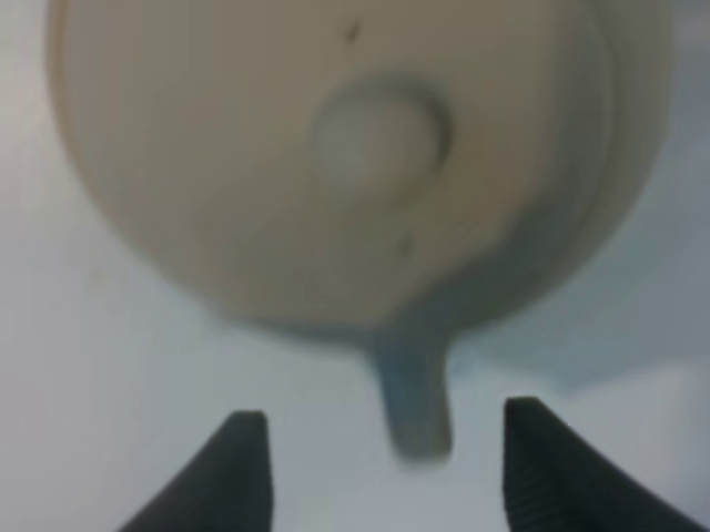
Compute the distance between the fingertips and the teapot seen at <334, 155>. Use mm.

~62 mm.

